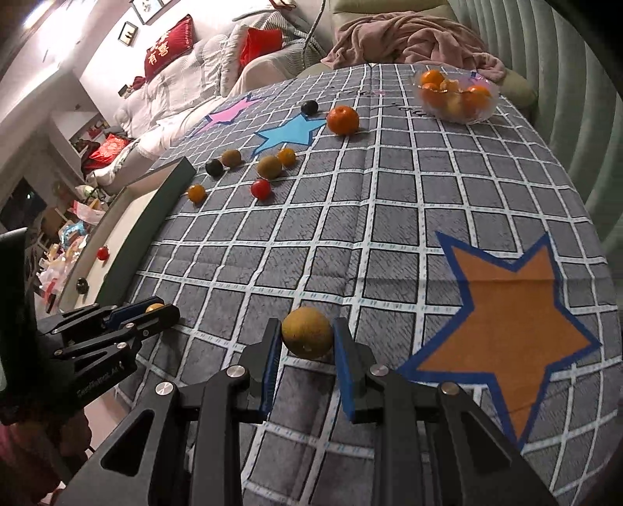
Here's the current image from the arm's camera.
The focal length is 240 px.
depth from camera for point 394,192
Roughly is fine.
about 18 centimetres

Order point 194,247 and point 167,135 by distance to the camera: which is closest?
point 194,247

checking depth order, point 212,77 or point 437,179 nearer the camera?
point 437,179

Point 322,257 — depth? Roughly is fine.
about 17 centimetres

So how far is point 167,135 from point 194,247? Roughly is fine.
about 152 centimetres

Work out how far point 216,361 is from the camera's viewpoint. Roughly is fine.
about 15 centimetres

